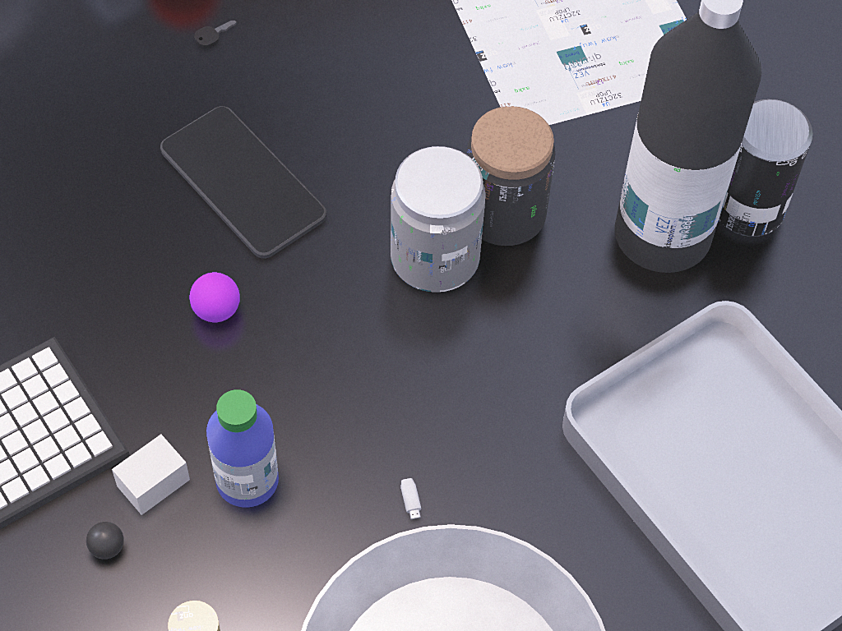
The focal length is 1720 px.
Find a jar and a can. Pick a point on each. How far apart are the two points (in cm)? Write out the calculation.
Jar: at (513, 172), depth ≈ 143.9 cm
Can: at (766, 168), depth ≈ 145.4 cm
Difference across the image ≈ 21.5 cm
Depth difference = 145.4 - 143.9 = 1.5 cm
Distance = sqrt(difference across the image^2 + depth difference^2) = sqrt(21.5^2 + 1.5^2) = 21.6 cm
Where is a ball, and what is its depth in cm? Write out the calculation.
Position in the image: (215, 297)
Opposite edges: (190, 297), (239, 297)
Apparent size = 239 - 190 = 49 px
Actual size ≈ 4.2 cm
Distance from the camera = focal length * actual size / apparent size = 1720 * 4.2 / 49 = 147.4 cm
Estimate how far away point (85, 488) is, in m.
1.404
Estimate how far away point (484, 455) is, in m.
1.428
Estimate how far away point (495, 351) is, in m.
1.479
